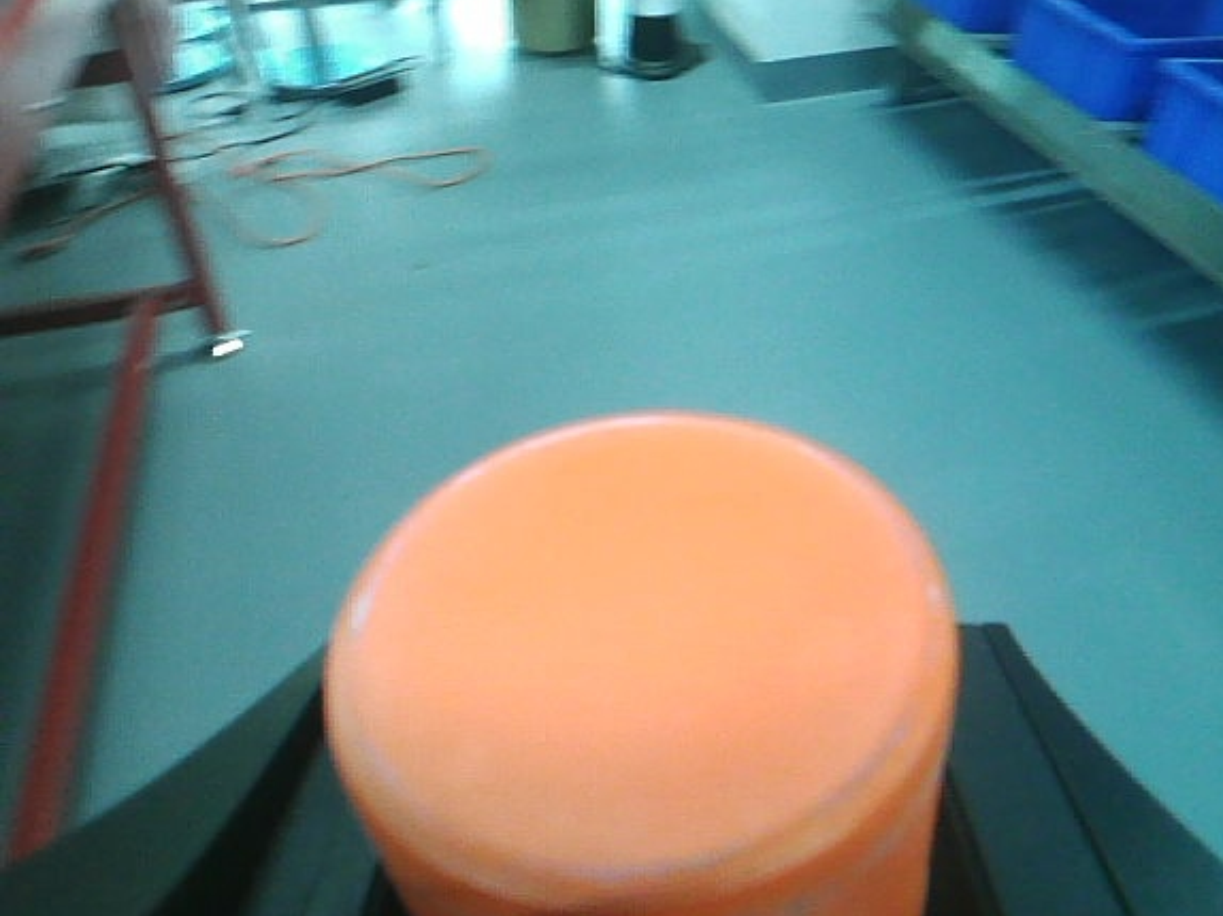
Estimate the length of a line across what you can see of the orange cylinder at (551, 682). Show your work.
Physical span: about 5.3 cm
Edge pixels: (327, 682), (957, 682)
Span in pixels = 957 - 327 = 630 px
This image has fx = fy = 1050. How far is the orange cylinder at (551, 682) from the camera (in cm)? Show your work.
Depth = focal length * physical span / span in pixels = 1050 * 5.3 / 630 = 8.8 cm
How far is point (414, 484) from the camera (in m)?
1.64
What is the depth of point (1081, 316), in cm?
201.2
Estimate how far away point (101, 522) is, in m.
1.52
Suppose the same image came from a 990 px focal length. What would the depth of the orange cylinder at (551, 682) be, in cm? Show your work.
Depth = focal length * physical span / span in pixels = 990 * 5.3 / 630 = 8.3 cm
